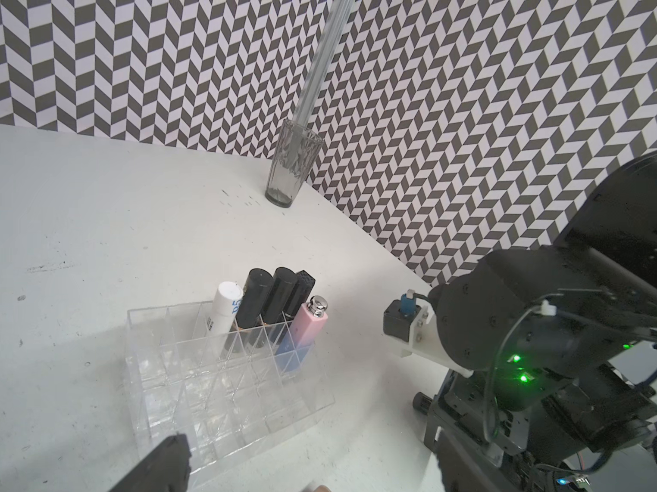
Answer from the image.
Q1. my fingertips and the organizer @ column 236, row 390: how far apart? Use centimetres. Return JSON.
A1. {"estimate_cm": 18.9}

